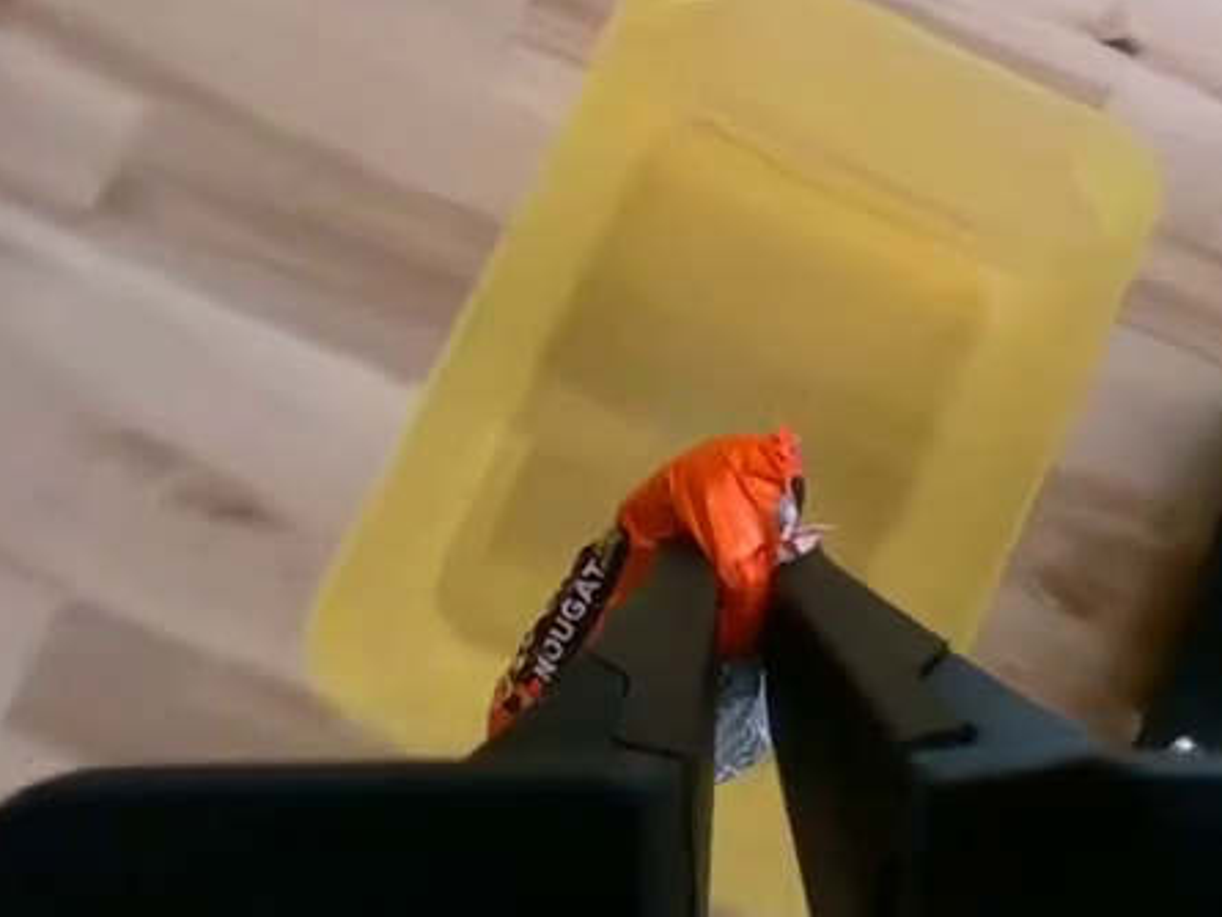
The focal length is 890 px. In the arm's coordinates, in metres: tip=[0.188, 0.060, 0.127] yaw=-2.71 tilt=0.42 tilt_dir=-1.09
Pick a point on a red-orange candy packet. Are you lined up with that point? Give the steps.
Red-orange candy packet: pixel (704, 517)
Going straight down, the gripper lands at: (715, 518)
Gap right in the image ≈ -0.006 m
Gap up in the image ≈ 0.007 m
Image right, in the arm's axes = (cos(yaw), sin(yaw)) = (cos(-2.71), sin(-2.71)) = (-0.908, -0.418)
Image up, in the arm's axes = (-sin(yaw), cos(yaw)) = (0.418, -0.908)
Move = gap right × image right + gap up × image up = -0.006 × (-0.908, -0.418) + 0.007 × (0.418, -0.908) = (0.008, -0.004) m
Goal = tip + move = (0.188, 0.060) + (0.008, -0.004) = (0.196, 0.056) m
Length of the move = √(0.008² + (-0.004)²) = 0.009 m
Lined up (within 0.02 m)? 0.009 < 0.02, so yes
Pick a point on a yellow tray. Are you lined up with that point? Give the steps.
Yellow tray: pixel (597, 341)
Going straight down, the gripper lands at: (715, 518)
Gap right in the image ≈ -0.034 m
Gap up in the image ≈ 0.050 m
Image right, in the arm's axes = (cos(yaw), sin(yaw)) = (cos(-2.71), sin(-2.71)) = (-0.908, -0.418)
Image up, in the arm's axes = (-sin(yaw), cos(yaw)) = (0.418, -0.908)
Move = gap right × image right + gap up × image up = -0.034 × (-0.908, -0.418) + 0.050 × (0.418, -0.908) = (0.052, -0.031) m
Goal = tip + move = (0.188, 0.060) + (0.052, -0.031) = (0.240, 0.029) m
Length of the move = √(0.052² + (-0.031)²) = 0.061 m
Lined up (within 0.02 m)? 0.061 ≥ 0.02, so no
